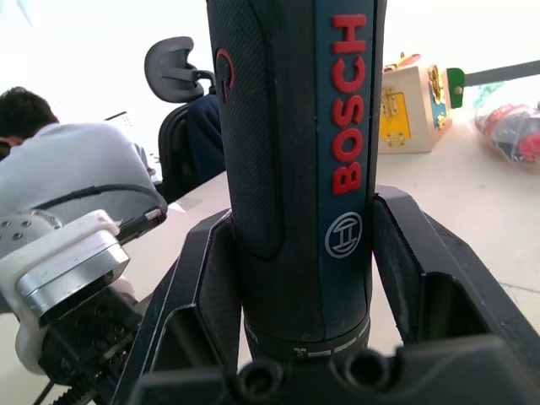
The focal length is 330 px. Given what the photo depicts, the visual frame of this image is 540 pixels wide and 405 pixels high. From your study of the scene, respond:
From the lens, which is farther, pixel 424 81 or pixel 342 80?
pixel 424 81

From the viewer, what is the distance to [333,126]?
0.210ft

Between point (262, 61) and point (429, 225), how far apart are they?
4.7cm

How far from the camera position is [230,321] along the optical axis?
0.078 metres

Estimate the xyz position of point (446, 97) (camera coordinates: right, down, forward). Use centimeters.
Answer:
(30.0, -17.4, 55.8)

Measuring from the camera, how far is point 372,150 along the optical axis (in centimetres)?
7.2

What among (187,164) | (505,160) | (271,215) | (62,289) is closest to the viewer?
(271,215)

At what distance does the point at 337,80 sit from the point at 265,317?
0.196ft

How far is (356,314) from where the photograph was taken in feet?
0.282

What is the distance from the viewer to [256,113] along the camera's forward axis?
64 millimetres

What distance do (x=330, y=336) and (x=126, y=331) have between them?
0.130 m

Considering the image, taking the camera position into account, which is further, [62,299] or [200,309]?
[62,299]

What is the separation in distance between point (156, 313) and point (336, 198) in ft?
0.139

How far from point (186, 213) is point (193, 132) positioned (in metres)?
0.363

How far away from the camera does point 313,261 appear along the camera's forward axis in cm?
7.5

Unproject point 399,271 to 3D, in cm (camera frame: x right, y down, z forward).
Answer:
(2.6, 1.4, 6.7)

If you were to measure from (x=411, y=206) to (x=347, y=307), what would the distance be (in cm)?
3.0

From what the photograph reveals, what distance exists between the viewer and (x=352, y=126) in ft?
0.217

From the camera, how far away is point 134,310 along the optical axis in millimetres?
180

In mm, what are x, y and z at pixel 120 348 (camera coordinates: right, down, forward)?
(-77, 76, 168)

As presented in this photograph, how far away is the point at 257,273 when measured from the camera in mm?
81

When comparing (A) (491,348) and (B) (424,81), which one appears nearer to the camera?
(A) (491,348)

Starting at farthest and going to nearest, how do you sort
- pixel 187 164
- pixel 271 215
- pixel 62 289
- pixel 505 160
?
pixel 187 164 > pixel 505 160 > pixel 62 289 > pixel 271 215
